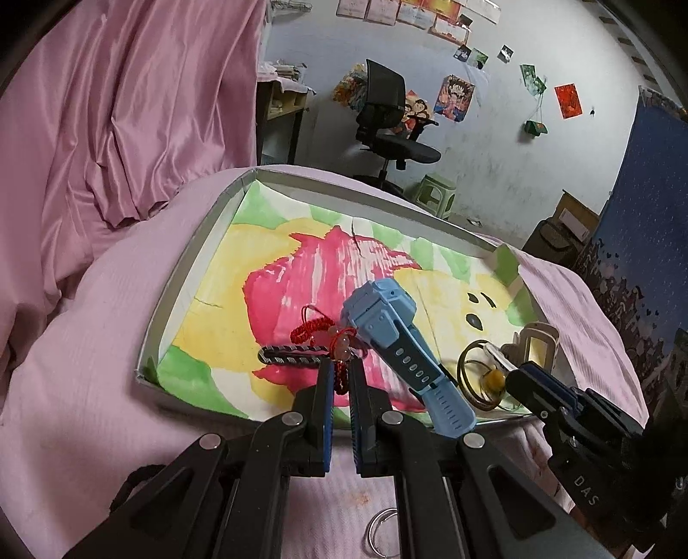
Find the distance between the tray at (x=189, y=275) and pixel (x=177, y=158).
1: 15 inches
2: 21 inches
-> 2: 21 inches
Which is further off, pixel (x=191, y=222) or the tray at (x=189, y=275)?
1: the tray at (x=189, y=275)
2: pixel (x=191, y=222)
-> 2: pixel (x=191, y=222)
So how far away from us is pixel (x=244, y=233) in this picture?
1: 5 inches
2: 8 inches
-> 2: 8 inches
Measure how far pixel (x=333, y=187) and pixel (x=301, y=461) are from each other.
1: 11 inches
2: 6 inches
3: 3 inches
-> 1: 11 inches
